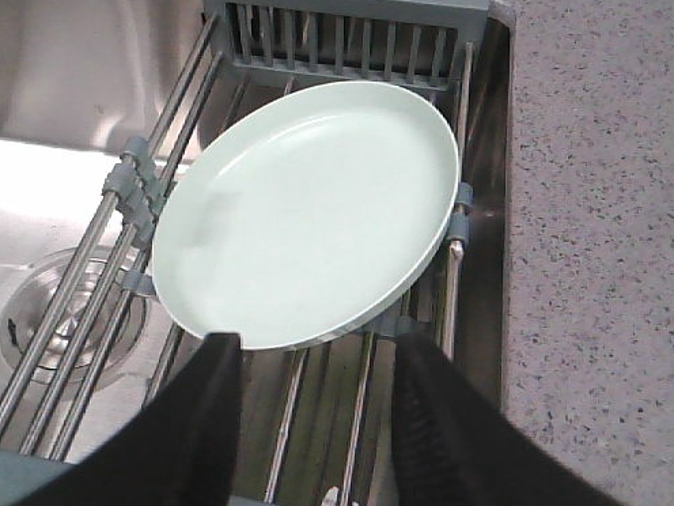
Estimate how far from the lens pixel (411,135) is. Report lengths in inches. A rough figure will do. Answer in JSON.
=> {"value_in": 15}
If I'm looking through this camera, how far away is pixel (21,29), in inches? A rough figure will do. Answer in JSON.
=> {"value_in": 20}
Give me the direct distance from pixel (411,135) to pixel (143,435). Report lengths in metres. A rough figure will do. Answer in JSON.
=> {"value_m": 0.32}
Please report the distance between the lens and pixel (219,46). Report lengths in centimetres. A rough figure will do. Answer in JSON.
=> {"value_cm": 47}
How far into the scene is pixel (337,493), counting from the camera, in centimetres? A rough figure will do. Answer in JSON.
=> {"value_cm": 33}
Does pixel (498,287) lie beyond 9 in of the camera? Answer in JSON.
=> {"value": true}
